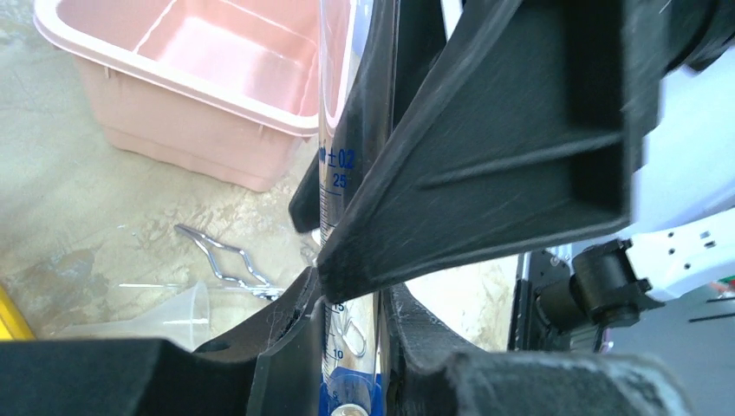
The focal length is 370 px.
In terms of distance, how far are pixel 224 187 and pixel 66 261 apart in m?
0.149

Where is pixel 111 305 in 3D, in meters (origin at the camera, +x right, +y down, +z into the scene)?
(-0.214, 0.077, 0.302)

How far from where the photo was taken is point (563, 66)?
0.090m

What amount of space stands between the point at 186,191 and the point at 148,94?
120 mm

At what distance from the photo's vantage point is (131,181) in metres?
0.359

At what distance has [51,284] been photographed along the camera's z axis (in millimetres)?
291

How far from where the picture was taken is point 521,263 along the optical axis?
54.1cm

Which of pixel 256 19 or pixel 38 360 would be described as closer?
pixel 38 360

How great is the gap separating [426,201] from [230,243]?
0.321 m

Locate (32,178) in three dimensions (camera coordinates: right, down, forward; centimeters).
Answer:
(-29.8, -2.9, 32.2)

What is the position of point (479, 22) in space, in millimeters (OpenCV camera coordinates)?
(23, -41, 79)

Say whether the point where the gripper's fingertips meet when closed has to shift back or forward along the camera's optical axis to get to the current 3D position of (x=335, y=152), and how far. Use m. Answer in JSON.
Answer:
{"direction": "back", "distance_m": 0.034}

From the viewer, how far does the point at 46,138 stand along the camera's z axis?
1.130 feet

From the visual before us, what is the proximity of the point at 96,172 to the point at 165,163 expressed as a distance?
60mm

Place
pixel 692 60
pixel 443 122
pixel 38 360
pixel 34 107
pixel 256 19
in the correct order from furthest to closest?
pixel 256 19 > pixel 34 107 > pixel 692 60 > pixel 443 122 > pixel 38 360

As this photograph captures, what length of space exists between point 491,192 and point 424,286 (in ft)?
1.215

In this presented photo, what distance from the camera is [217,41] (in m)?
0.496

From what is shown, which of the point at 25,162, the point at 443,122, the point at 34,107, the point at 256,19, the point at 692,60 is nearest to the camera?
the point at 443,122

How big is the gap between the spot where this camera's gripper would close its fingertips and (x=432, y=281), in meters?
0.329

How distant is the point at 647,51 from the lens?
0.263 feet

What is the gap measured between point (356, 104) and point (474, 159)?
40 mm

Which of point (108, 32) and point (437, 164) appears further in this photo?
point (108, 32)

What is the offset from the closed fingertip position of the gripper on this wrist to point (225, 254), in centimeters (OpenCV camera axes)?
(-13.7, 1.7, 21.7)

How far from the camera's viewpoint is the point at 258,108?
0.931 feet

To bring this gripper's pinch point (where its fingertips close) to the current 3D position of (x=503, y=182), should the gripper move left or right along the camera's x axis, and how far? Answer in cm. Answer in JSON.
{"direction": "right", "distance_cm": 4.1}

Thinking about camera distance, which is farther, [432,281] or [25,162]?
[432,281]

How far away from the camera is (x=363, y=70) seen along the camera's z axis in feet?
0.353
